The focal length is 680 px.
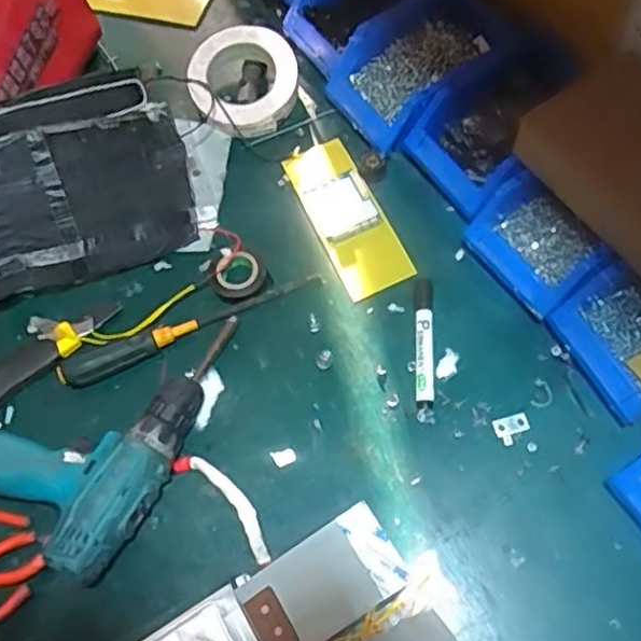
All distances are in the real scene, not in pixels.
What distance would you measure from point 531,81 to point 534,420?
36.3 centimetres

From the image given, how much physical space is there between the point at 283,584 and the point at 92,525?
0.163 m

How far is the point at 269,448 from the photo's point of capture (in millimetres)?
623

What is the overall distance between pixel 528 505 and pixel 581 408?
10.1 cm

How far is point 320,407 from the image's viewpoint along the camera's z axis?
0.632 metres

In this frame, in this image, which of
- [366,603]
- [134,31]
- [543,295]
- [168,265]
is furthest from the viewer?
[134,31]

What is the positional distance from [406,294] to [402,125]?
0.600 feet

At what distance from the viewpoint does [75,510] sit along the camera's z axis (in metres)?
0.554

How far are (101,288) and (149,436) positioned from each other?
0.198 m

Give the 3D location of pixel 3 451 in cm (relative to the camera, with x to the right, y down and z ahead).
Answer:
(-27.0, 11.2, 58.8)

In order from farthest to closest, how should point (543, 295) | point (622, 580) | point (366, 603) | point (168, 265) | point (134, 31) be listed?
point (134, 31), point (168, 265), point (543, 295), point (622, 580), point (366, 603)

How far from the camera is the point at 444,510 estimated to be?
0.583m

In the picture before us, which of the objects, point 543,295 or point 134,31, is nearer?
point 543,295

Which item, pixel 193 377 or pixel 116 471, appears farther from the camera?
pixel 193 377

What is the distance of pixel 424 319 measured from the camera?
0.644m

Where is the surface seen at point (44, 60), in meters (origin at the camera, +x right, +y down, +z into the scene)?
(-0.301, -0.284, 0.746)

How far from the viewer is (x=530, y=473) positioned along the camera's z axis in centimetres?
58.9

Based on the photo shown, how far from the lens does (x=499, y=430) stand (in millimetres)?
606

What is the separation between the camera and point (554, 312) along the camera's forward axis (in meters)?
0.608

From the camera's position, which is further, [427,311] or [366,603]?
[427,311]

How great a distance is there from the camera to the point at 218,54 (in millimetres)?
778

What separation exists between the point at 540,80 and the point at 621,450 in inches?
15.46

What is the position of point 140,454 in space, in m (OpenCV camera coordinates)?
(-0.151, 0.112, 0.578)
